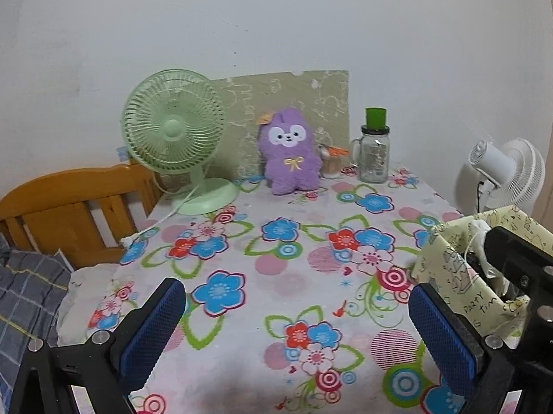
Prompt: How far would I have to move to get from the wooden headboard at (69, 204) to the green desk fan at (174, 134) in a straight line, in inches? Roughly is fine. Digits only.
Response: 22

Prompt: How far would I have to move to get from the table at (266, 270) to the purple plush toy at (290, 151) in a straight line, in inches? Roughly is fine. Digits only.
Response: 12

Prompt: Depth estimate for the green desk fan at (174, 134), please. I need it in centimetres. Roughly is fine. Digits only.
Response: 45

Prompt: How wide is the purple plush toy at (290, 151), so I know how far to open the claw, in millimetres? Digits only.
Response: 131

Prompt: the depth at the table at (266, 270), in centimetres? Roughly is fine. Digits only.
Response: 41

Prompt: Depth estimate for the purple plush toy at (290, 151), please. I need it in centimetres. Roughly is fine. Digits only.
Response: 62

